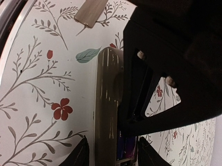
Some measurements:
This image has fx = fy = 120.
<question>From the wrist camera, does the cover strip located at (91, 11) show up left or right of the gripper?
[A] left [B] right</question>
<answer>[A] left</answer>
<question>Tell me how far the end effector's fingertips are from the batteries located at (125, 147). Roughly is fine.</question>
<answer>1 cm</answer>
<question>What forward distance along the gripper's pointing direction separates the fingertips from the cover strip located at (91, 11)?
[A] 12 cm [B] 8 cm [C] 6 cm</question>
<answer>[B] 8 cm</answer>
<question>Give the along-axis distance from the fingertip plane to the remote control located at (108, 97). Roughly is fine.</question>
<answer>2 cm</answer>
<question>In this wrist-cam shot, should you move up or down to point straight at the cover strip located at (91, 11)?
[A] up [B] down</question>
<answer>[A] up</answer>
